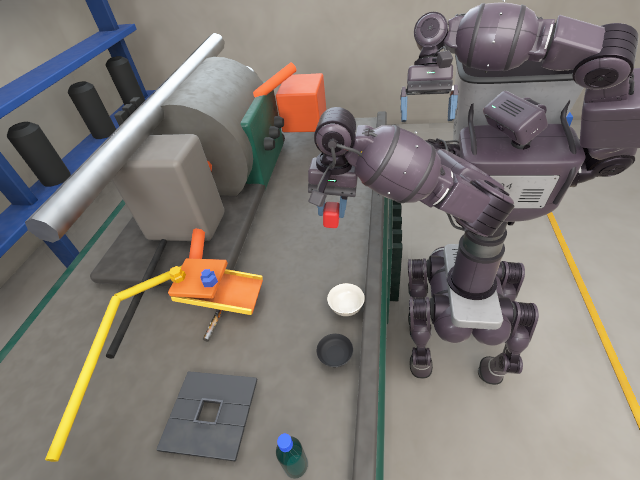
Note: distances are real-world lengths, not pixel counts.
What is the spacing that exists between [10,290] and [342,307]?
2.715 metres

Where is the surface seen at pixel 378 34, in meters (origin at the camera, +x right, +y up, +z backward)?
(0.503, 1.765, -3.240)

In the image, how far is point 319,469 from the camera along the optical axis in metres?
0.846

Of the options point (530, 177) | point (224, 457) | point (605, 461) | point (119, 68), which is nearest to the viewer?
point (224, 457)

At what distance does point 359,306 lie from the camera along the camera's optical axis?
1130 millimetres

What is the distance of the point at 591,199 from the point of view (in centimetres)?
273.1

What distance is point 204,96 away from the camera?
1352 millimetres

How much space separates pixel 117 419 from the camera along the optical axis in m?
0.974

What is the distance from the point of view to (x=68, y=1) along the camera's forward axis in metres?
3.188

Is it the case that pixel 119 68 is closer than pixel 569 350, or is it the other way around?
pixel 569 350

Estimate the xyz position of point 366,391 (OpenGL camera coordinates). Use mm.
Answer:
(115, -374, -931)

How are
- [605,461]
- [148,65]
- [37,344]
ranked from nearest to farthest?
[37,344] < [605,461] < [148,65]

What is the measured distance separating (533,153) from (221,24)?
10.595ft

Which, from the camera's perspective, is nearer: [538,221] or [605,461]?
[605,461]

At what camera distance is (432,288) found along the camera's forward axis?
1687 mm

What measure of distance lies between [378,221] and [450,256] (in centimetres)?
51.3

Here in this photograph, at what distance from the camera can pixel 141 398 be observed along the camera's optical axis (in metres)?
1.008

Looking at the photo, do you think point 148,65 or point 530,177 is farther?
point 148,65

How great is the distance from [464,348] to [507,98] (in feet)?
4.695

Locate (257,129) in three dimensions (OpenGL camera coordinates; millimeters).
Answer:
(-246, 436, -1487)

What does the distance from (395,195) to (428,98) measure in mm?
3261

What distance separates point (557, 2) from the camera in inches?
114.56

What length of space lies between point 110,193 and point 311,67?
2.171 meters
